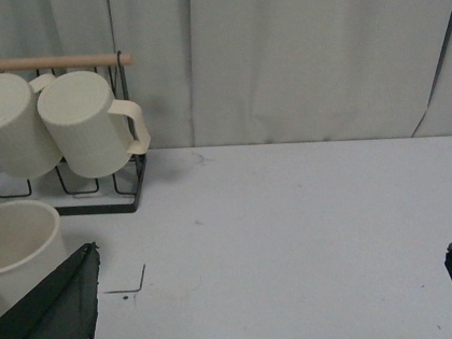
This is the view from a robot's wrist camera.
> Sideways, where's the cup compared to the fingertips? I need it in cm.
22.2 to the left
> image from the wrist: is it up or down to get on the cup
down
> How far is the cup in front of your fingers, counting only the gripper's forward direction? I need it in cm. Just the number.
23.2
